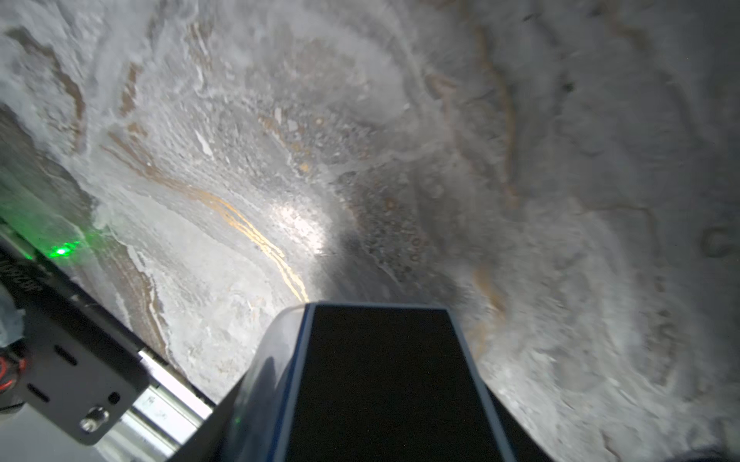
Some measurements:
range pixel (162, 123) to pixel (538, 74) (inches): 6.4
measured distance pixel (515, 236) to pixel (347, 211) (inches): 3.0
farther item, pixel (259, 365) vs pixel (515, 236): pixel (515, 236)
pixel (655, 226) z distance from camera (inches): 4.4
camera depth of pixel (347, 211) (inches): 4.8
